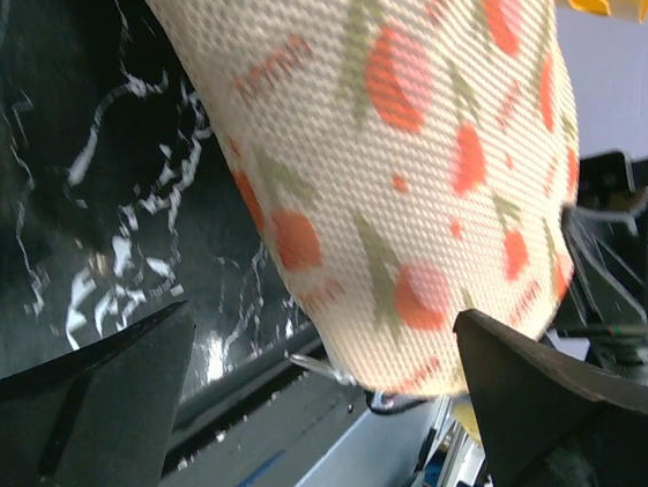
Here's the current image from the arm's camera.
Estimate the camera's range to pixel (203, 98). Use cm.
around 13.3 centimeters
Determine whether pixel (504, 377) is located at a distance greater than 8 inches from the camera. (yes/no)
no
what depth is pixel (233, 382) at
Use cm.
around 26.4 centimeters
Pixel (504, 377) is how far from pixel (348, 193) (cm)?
around 6.5 centimeters
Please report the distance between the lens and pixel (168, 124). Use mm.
around 170 millimeters
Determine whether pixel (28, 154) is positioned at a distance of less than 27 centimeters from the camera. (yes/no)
yes
